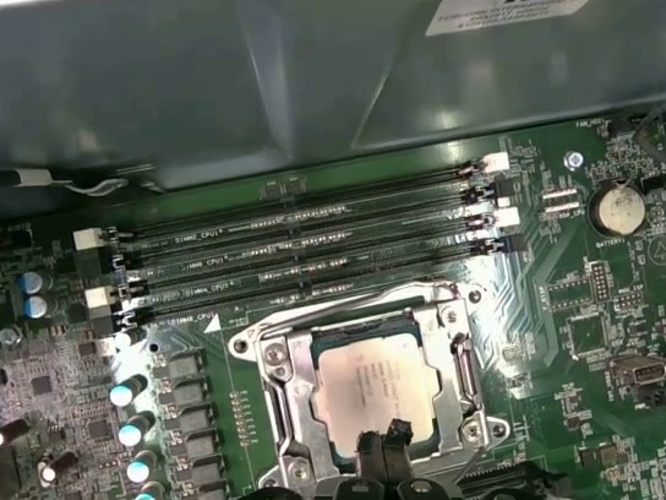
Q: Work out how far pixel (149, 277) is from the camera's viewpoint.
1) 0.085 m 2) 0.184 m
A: 2
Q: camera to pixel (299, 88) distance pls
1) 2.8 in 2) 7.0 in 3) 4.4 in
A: 3
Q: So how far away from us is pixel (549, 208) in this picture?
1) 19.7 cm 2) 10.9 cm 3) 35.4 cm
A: 1
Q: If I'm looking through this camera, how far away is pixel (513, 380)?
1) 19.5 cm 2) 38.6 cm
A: 1
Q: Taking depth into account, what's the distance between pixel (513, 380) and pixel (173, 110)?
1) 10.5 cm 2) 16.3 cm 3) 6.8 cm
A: 2
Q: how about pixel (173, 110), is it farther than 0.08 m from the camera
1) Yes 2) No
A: 1
